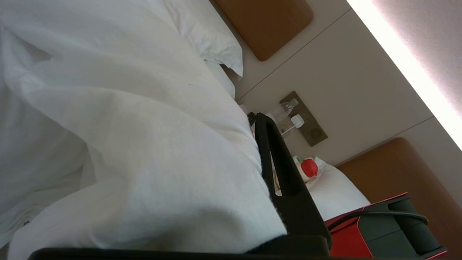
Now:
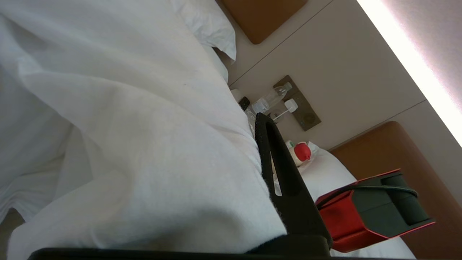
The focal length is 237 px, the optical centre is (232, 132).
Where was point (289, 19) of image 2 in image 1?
[294, 37]
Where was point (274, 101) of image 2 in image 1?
[281, 116]
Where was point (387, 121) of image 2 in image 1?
[394, 137]
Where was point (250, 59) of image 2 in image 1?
[257, 75]
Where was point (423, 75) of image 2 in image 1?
[429, 91]
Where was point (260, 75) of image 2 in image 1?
[267, 91]
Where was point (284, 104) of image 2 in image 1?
[291, 119]
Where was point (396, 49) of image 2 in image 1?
[401, 66]
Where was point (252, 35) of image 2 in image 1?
[258, 53]
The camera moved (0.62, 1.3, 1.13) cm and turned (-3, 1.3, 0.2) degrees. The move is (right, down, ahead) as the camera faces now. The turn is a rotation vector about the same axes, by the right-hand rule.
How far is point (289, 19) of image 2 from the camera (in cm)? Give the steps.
In image 1: (294, 37)
Lens distortion: small
Without the rotation = (294, 37) rotated by (3, -1.3, -0.2) degrees = (289, 23)
Parallax in y = 23 - 19 = 4 px, too small to triangulate
Estimated depth ~ 101.4 cm
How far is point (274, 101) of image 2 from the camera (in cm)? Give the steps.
In image 1: (281, 116)
Lens distortion: small
Without the rotation = (281, 116) rotated by (3, -1.3, -0.2) degrees = (276, 103)
Parallax in x = 276 - 274 = 2 px, too small to triangulate
Estimated depth ~ 112.8 cm
